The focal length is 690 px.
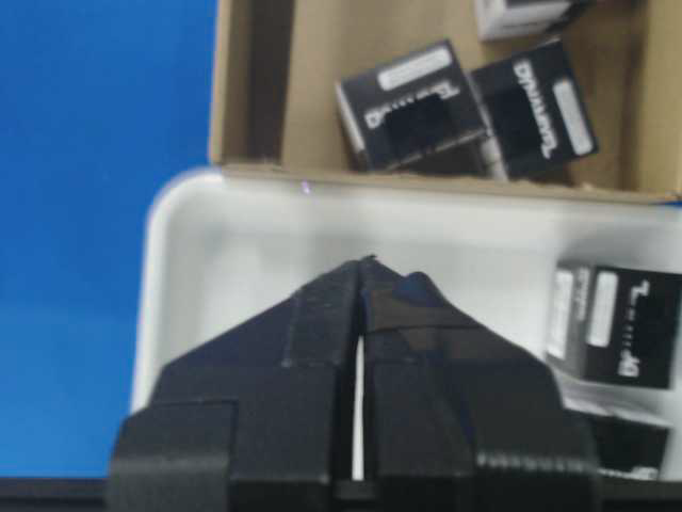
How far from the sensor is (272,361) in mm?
92

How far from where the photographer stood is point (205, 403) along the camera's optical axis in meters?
0.08

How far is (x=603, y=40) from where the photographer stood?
382 mm

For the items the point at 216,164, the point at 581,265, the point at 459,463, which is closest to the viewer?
the point at 459,463

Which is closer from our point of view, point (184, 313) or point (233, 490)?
point (233, 490)

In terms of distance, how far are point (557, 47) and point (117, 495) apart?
1.018ft

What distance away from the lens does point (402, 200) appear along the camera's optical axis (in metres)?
0.34

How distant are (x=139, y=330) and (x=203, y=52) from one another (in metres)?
0.16

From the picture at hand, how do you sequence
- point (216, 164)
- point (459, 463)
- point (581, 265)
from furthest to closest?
point (581, 265) > point (216, 164) > point (459, 463)

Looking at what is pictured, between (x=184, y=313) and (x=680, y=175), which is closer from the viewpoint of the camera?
(x=680, y=175)

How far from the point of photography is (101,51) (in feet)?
1.24

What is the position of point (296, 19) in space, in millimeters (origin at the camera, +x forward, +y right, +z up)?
(381, -22, 135)

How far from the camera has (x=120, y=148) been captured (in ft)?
1.25

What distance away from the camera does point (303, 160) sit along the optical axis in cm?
38.1

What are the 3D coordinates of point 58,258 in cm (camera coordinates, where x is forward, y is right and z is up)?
(38.2, -15.4, 0.4)

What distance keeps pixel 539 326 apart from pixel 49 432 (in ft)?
0.91

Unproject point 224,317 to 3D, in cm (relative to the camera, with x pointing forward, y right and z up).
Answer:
(38.3, -6.2, -2.8)

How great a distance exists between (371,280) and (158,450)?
6.5cm

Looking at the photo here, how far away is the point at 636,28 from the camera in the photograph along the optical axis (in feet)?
1.24

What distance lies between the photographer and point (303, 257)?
15.05 inches

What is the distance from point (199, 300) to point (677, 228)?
0.830 feet

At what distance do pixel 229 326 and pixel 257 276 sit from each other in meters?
0.03

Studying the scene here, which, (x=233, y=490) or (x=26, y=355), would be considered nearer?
(x=233, y=490)
